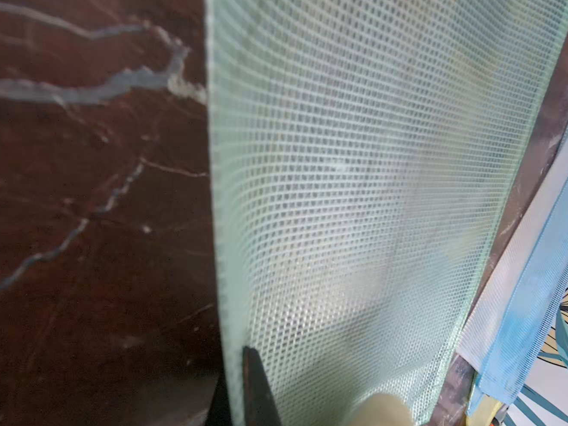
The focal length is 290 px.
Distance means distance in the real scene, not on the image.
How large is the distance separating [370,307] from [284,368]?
1.93 inches

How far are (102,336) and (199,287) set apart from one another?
0.086 ft

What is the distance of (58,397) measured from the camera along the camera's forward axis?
63 millimetres

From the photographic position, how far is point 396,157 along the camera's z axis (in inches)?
4.56

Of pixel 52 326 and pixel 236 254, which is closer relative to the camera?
pixel 52 326

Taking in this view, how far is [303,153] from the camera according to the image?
3.49 inches

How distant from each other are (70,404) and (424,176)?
0.469 feet

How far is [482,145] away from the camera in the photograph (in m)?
0.167

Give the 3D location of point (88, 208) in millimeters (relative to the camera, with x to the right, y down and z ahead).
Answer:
(-41, -1, 56)

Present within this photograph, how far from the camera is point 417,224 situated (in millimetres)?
144

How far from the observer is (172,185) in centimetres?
6.7

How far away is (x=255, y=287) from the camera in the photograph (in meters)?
0.094

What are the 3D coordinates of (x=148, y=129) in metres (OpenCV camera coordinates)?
(-0.030, -0.017, 0.059)

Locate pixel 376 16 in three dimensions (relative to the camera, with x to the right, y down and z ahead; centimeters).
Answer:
(2.7, -5.5, 8.7)

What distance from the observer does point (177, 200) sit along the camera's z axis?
2.70 inches

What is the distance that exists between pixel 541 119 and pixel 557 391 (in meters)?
0.613

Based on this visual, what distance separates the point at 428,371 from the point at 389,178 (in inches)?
6.80

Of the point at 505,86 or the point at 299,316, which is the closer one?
the point at 299,316

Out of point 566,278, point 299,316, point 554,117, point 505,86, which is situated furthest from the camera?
point 566,278

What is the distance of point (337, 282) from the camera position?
0.396 feet

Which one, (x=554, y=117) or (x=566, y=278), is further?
(x=566, y=278)

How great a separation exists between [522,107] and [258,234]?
0.629ft

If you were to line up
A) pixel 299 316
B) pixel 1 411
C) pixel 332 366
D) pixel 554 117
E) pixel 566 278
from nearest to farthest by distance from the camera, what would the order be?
pixel 1 411, pixel 299 316, pixel 332 366, pixel 554 117, pixel 566 278
